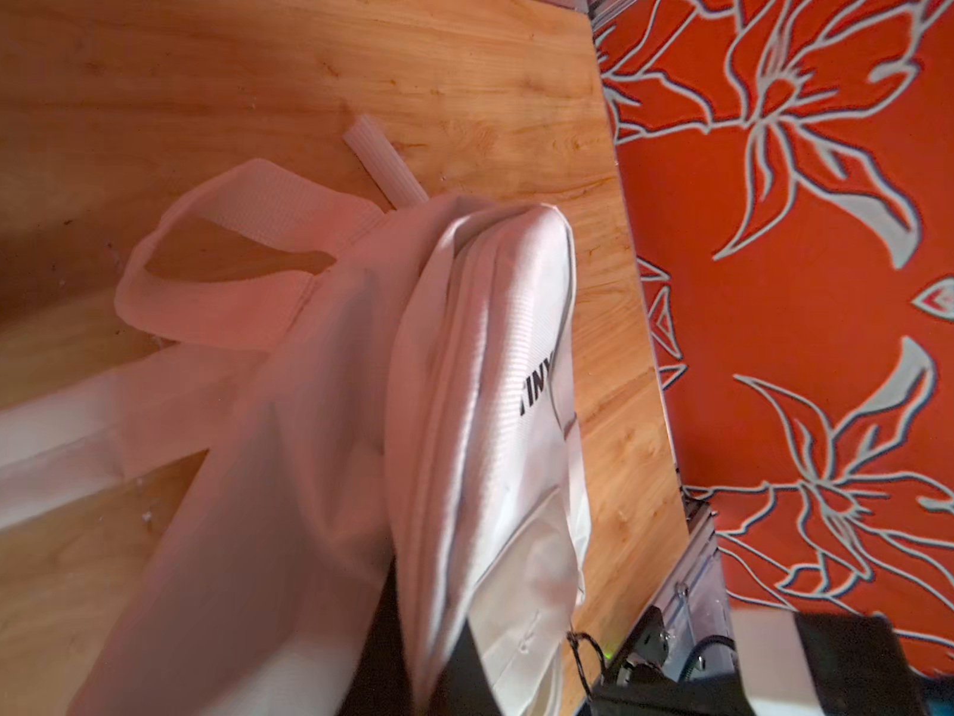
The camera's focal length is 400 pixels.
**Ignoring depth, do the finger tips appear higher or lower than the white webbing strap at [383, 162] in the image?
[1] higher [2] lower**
2

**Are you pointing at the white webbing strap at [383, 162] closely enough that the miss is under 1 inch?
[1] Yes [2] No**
2

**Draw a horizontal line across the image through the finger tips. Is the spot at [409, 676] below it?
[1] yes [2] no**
1

